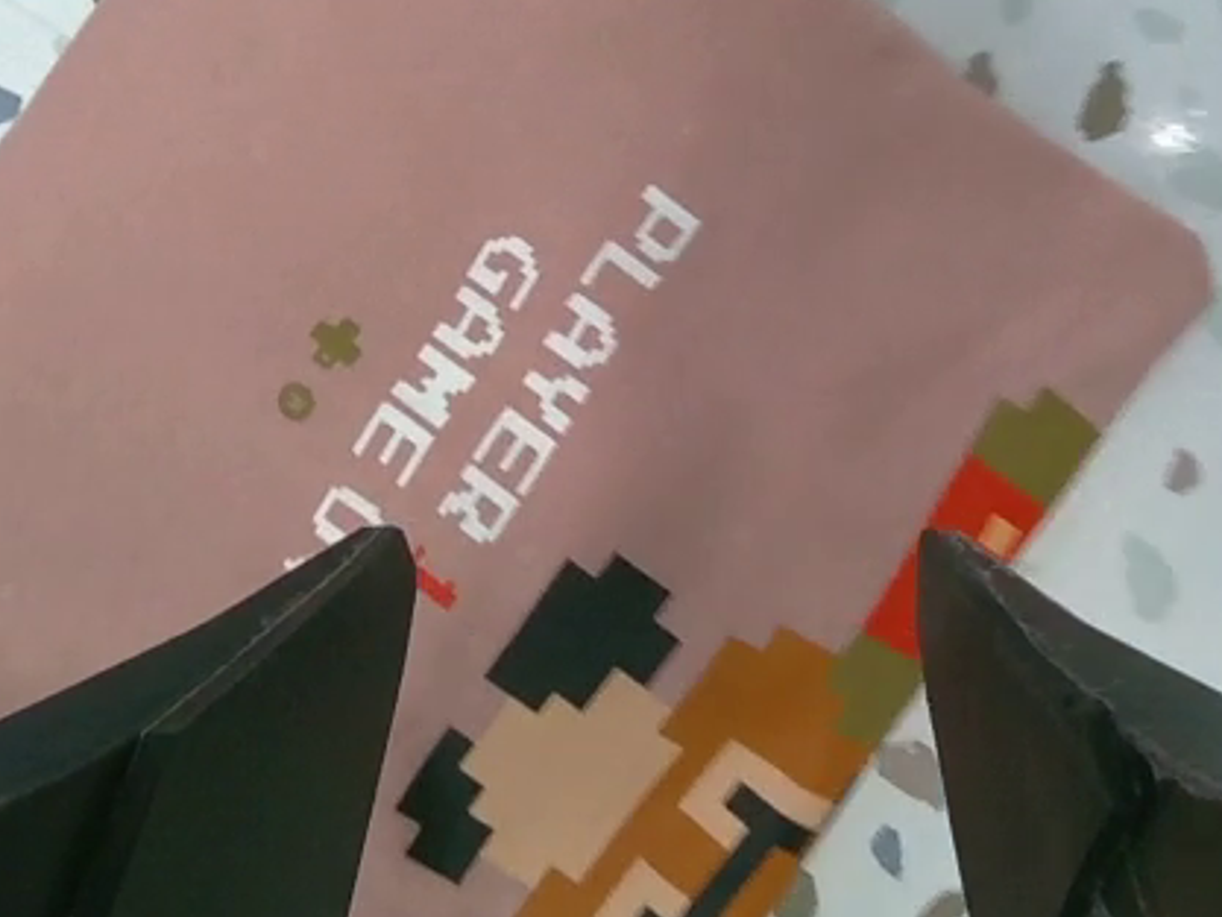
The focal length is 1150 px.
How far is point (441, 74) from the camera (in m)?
0.238
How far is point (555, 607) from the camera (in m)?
0.230
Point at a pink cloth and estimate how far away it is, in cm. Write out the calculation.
Pixel: (473, 191)
Endpoints: (21, 120), (758, 655)
Apparent size = √((758 - 21)² + (655 - 120)²) = 911 px
True size ≈ 19.1 cm
Depth = focal length · true size / apparent size = 1150 · 19.1 / 911 = 24.1 cm
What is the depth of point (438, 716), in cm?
23.5
